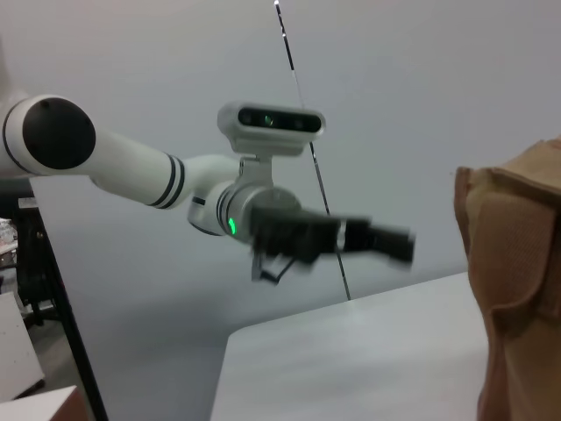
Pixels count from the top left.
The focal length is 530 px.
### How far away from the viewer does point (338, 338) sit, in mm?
698 millimeters.

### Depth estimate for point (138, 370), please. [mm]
863 millimeters.

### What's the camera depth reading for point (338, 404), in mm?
539 millimeters.

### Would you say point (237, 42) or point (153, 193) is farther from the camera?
Point (237, 42).

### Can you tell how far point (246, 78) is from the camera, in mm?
785 millimeters.

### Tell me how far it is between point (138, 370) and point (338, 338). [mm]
360 millimeters.

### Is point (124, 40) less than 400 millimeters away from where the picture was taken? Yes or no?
No.

